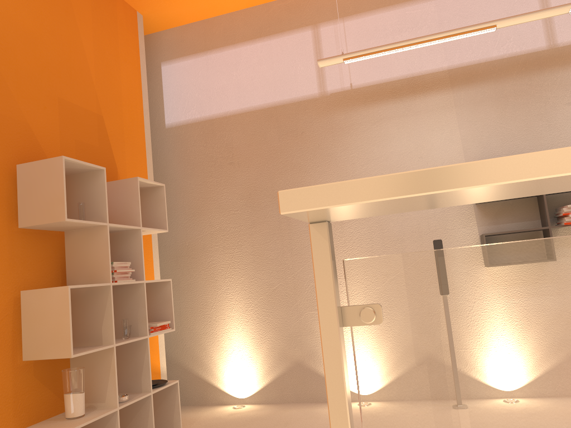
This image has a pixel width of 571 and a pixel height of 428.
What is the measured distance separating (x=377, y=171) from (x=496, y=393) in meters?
3.85

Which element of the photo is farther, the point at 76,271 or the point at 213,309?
the point at 213,309

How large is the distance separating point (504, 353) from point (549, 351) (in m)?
0.06

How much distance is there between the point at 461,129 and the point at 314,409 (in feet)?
8.89

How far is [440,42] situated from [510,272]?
353 centimetres

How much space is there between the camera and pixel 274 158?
15.6ft

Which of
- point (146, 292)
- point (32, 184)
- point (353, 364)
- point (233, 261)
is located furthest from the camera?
point (233, 261)

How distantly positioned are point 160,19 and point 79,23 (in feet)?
4.05

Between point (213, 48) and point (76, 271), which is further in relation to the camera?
point (213, 48)

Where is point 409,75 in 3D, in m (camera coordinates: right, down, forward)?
(1.11, -1.24, 4.44)

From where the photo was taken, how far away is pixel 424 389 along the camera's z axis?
71cm

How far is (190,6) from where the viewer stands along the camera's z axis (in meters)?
4.85

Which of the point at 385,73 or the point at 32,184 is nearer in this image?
the point at 32,184

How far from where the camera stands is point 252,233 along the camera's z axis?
4740 mm

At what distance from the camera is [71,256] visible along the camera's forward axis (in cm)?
338

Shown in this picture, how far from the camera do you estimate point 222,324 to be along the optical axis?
4.75 metres

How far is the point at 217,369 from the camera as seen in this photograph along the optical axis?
15.5 feet

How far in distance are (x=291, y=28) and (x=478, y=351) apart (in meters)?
4.59

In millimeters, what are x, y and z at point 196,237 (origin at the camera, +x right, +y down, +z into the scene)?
(-883, 230, 4912)

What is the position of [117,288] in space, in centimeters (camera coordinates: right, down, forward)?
(-126, 56, 371)

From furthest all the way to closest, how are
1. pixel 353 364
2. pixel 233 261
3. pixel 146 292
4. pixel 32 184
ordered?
pixel 233 261 → pixel 353 364 → pixel 146 292 → pixel 32 184

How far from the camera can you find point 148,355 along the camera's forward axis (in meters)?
3.58

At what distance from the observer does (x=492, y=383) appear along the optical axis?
0.69m
